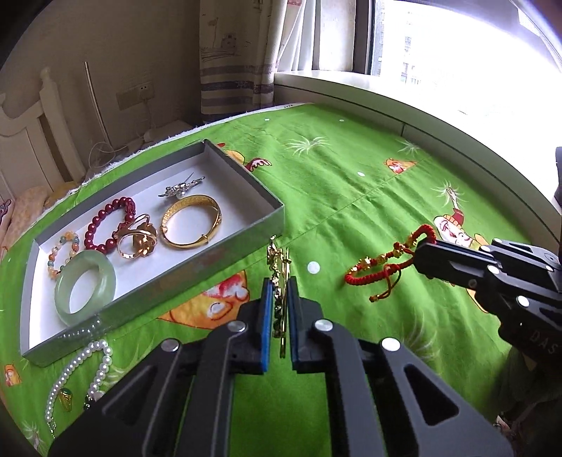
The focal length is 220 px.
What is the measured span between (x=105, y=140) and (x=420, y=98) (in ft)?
3.64

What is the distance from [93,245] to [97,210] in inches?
2.55

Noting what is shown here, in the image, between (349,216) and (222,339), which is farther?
(349,216)

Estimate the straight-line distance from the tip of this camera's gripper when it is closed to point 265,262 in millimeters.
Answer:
36

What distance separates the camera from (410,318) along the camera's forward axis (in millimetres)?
126

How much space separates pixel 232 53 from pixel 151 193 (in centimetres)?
63.9

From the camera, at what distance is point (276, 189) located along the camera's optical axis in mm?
218

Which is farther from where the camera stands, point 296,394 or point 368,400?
point 296,394

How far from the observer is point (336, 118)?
38.5 cm

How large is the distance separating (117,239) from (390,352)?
0.22 metres

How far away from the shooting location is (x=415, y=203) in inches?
8.18

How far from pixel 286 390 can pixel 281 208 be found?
123 millimetres

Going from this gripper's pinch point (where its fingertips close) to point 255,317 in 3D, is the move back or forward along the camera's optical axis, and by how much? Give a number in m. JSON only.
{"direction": "back", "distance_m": 0.043}

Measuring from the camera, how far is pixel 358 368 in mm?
55

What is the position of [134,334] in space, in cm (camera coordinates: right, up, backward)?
(-10.7, -7.5, -11.9)

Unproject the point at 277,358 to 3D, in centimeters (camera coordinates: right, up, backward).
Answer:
(-0.2, -7.8, -11.6)

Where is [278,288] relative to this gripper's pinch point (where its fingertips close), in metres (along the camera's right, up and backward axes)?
(-0.001, 0.003, 0.012)

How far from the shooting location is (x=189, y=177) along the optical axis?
241 millimetres

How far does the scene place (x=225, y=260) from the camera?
0.501ft

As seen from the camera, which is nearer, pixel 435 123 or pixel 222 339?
pixel 222 339

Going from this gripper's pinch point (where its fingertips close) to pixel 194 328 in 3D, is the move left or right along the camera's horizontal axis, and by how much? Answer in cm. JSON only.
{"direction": "left", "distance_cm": 5.7}

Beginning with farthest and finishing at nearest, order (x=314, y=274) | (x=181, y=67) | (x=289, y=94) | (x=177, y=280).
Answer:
1. (x=181, y=67)
2. (x=289, y=94)
3. (x=314, y=274)
4. (x=177, y=280)

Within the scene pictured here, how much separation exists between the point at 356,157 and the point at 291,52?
0.48m

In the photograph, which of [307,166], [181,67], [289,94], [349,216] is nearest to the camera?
[349,216]

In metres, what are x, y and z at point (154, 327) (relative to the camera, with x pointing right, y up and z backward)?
(-0.090, -0.068, -0.125)

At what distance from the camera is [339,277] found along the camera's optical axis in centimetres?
15.3

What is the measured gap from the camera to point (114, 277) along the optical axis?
14.2 centimetres
